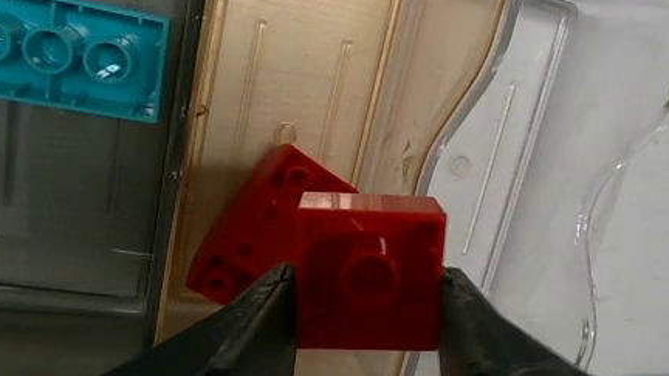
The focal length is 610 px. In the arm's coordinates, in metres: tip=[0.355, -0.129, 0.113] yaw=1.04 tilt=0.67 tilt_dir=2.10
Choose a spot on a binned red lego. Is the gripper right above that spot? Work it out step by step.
Binned red lego: at (367, 256)
Spot straight below the gripper: (367, 280)
Offset right in the image ≈ -0.005 m
Offset up in the image ≈ 0.012 m
Image right, in the arm's axes = (cos(yaw), sin(yaw)) = (cos(1.04), sin(1.04)) = (0.506, 0.862)
Image up, in the arm's axes = (-sin(yaw), cos(yaw)) = (-0.862, 0.506)
Move = offset right × image right + offset up × image up = -0.005 × (0.506, 0.862) + 0.012 × (-0.862, 0.506) = (-0.013, 0.002) m
New position = tip + move = (0.355, -0.129) + (-0.013, 0.002) = (0.342, -0.127) m
Distance to move = √((-0.013)² + 0.002²) = 0.013 m
Lined up (within 0.02 m)? 0.013 < 0.02, so yes
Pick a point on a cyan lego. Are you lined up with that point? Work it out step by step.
Cyan lego: at (6, 42)
Spot straight below the gripper: (367, 280)
Offset right in the image ≈ -0.082 m
Offset up in the image ≈ 0.055 m
Image right, in the arm's axes = (cos(yaw), sin(yaw)) = (cos(1.04), sin(1.04)) = (0.506, 0.862)
Image up, in the arm's axes = (-sin(yaw), cos(yaw)) = (-0.862, 0.506)
Move = offset right × image right + offset up × image up = -0.082 × (0.506, 0.862) + 0.055 × (-0.862, 0.506) = (-0.089, -0.043) m
New position = tip + move = (0.355, -0.129) + (-0.089, -0.043) = (0.266, -0.172) m
Distance to move = √((-0.089)² + (-0.043)²) = 0.099 m
Lined up (within 0.02 m)? 0.099 ≥ 0.02, so no
